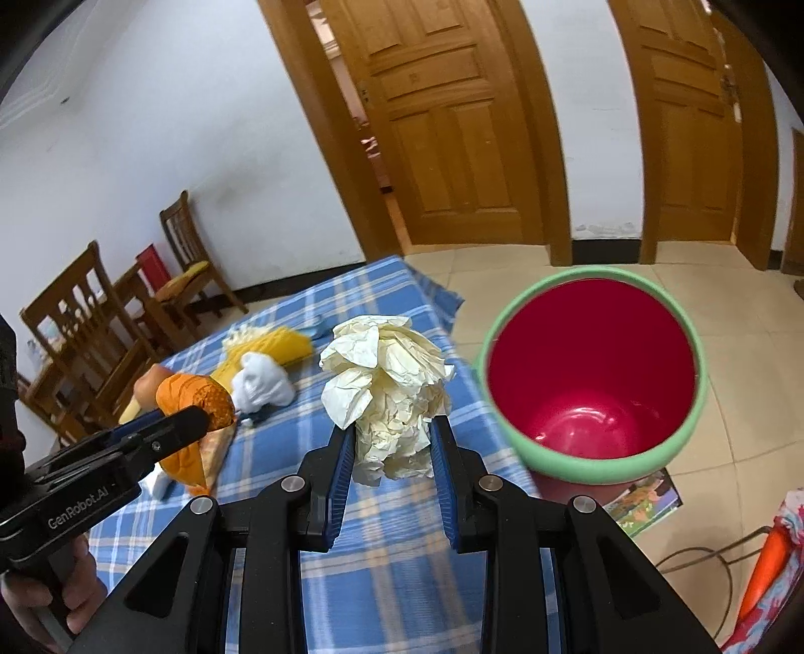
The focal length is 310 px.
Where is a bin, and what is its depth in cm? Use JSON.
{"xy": [593, 468], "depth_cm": 17.5}
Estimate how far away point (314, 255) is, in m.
1.609
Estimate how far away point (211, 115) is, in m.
1.079
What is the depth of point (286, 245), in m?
1.606
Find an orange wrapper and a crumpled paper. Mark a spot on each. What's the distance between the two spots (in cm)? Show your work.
Orange wrapper: at (191, 393), depth: about 14.9 cm
Crumpled paper: at (387, 383), depth: about 11.4 cm
Gap across the image: about 11.5 cm
Depth gap = 14.9 - 11.4 = 3.5 cm
Distance = sqrt(gap across the image^2 + depth gap^2) = sqrt(11.5^2 + 3.5^2) = 12.0 cm
